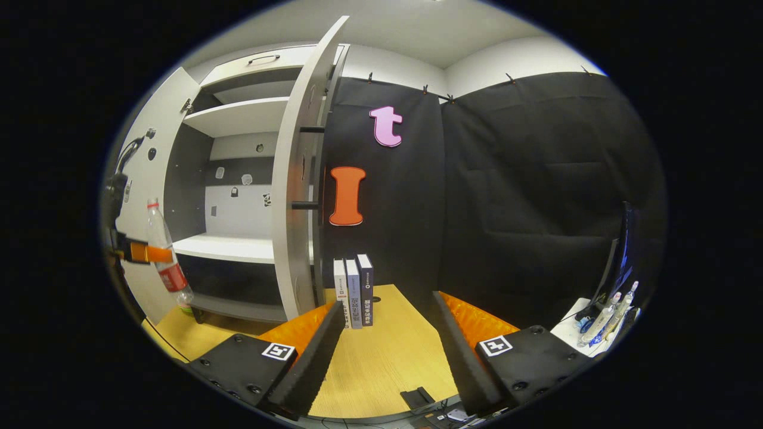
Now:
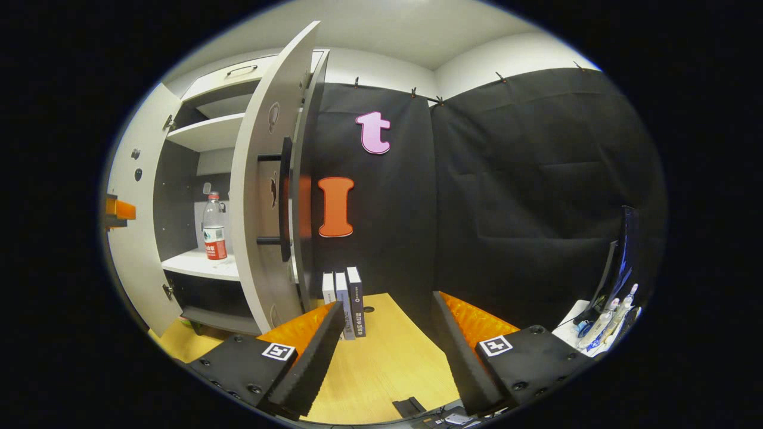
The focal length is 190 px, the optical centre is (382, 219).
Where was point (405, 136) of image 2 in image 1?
[416, 131]
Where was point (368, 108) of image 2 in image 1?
[381, 103]
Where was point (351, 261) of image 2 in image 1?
[361, 250]
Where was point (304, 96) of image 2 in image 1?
[327, 86]
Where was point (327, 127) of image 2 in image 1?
[341, 119]
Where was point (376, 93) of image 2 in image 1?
[389, 89]
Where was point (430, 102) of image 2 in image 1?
[441, 100]
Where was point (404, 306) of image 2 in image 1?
[410, 297]
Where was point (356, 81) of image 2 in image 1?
[370, 76]
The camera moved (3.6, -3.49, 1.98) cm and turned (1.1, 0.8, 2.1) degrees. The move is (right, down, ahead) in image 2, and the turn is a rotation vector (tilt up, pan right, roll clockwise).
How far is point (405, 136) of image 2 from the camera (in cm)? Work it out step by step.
Same point in image 1: (416, 131)
Lens distortion: too large to triangulate
Estimated depth: about 101.8 cm
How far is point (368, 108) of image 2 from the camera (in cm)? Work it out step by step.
Same point in image 1: (381, 103)
Lens distortion: too large to triangulate
Estimated depth: about 95.5 cm
